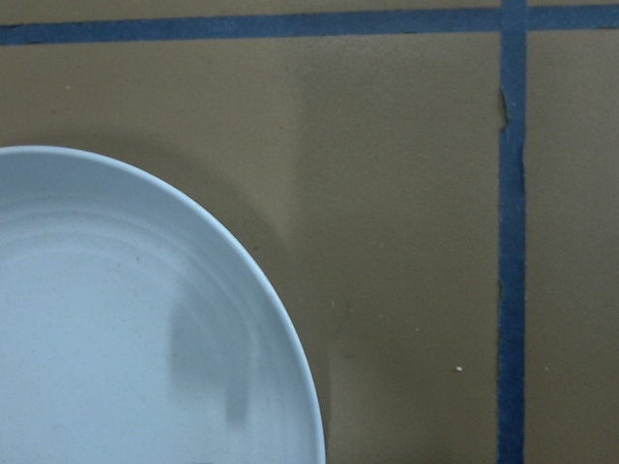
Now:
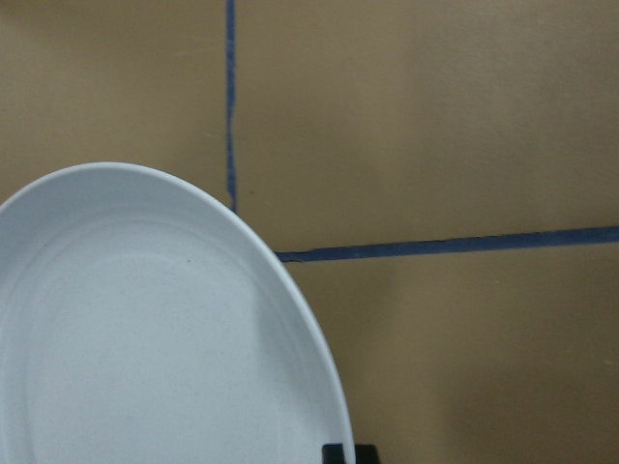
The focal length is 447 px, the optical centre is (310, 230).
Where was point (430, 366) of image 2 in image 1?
out of view
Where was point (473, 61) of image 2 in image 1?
out of view
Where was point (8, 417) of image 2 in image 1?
out of view
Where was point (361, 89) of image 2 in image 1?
out of view
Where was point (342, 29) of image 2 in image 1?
out of view
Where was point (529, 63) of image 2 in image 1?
out of view
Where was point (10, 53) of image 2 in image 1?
out of view
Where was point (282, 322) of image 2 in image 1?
out of view
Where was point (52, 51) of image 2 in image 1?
out of view
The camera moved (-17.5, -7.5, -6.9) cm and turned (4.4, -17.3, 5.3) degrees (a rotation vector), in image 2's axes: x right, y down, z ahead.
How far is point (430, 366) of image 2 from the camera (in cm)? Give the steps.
Same point in image 1: out of view, so can't triangulate
Depth ≈ 30.8 cm
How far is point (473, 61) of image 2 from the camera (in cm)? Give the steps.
Same point in image 1: out of view, so can't triangulate
Depth ≈ 32.1 cm
